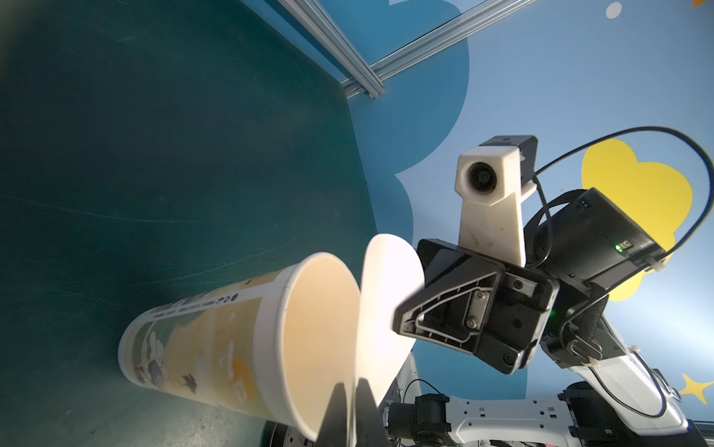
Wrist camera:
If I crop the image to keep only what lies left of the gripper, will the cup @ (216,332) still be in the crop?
Yes

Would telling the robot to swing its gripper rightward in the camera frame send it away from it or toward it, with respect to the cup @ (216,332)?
Away from it

